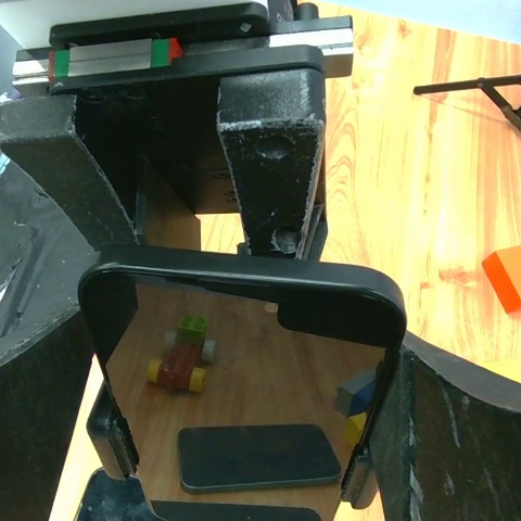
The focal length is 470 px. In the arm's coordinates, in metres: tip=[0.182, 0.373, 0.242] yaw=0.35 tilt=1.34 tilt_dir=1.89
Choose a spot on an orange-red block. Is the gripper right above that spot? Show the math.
Orange-red block: at (517, 284)
Spot straight below the gripper: (209, 414)
Error right in the picture ≈ 0.251 m
Error up in the picture ≈ 0.098 m
Picture right, in the arm's axes = (cos(yaw), sin(yaw)) = (cos(0.35), sin(0.35)) = (0.939, 0.343)
Picture up, in the arm's axes = (-sin(yaw), cos(yaw)) = (-0.343, 0.939)
Move = error right * picture right + error up * picture up = 0.251 * (0.939, 0.343) + 0.098 * (-0.343, 0.939) = (0.202, 0.178) m
Goal = tip + move = (0.182, 0.373) + (0.202, 0.178) = (0.384, 0.551) m
Length of the move = sqrt(0.202^2 + 0.178^2) = 0.269 m
Lined up (within 0.02 m)? 0.269 >= 0.02, so no
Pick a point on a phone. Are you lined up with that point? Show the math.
Phone: at (236, 337)
Spot straight below the gripper: (209, 414)
Error right in the picture ≈ 0.003 m
Error up in the picture ≈ -0.018 m (measured parallel to the ground, though from here the point appears above the landing spot)
Picture right, in the arm's axes = (cos(yaw), sin(yaw)) = (cos(0.35), sin(0.35)) = (0.939, 0.343)
Picture up, in the arm's axes = (-sin(yaw), cos(yaw)) = (-0.343, 0.939)
Move = error right * picture right + error up * picture up = 0.003 * (0.939, 0.343) + (-0.018) * (-0.343, 0.939) = (0.009, -0.016) m
Goal = tip + move = (0.182, 0.373) + (0.009, -0.016) = (0.191, 0.357) m
Length of the move = sqrt(0.009^2 + (-0.016)^2) = 0.018 m
Lined up (within 0.02 m)? 0.018 < 0.02, so yes
